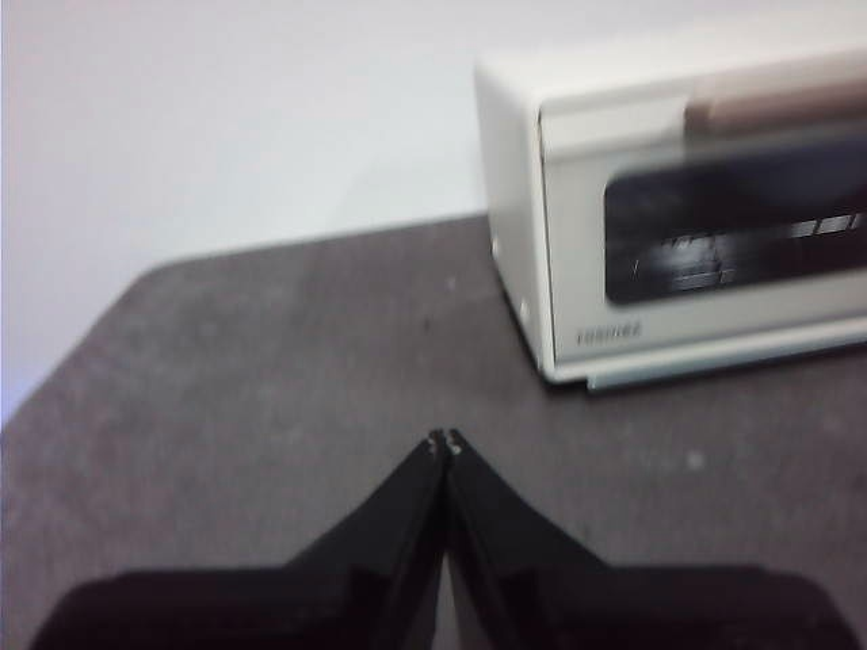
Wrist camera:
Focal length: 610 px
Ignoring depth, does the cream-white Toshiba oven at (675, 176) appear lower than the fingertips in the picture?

No.

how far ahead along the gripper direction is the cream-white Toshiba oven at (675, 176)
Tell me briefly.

About 240 mm, forward only.

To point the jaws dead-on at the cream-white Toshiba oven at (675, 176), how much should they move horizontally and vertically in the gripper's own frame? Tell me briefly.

Move 126 mm right and 29 mm up.

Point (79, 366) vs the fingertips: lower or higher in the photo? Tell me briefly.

In the photo, point (79, 366) appears higher than the fingertips.

